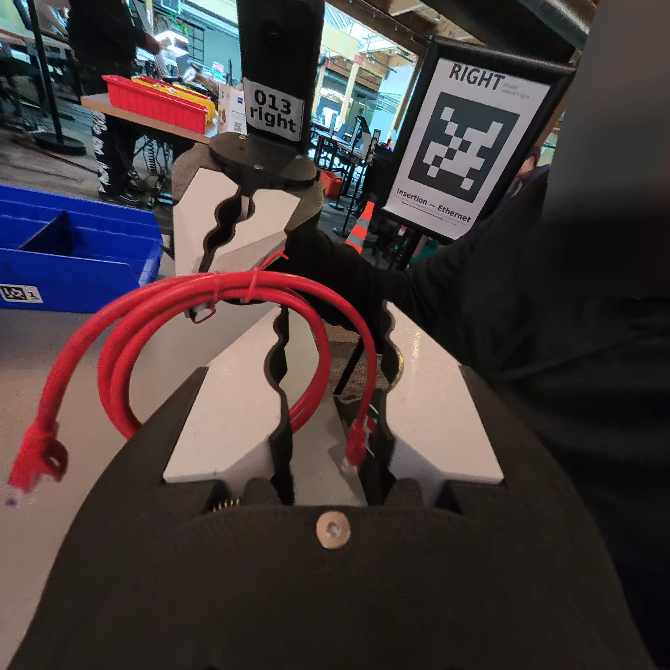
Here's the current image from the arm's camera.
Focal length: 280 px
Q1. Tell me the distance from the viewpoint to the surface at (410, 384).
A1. 3.3 in

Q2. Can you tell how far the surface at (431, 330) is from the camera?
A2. 18.2 in

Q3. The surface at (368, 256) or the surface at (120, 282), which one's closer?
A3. the surface at (120, 282)

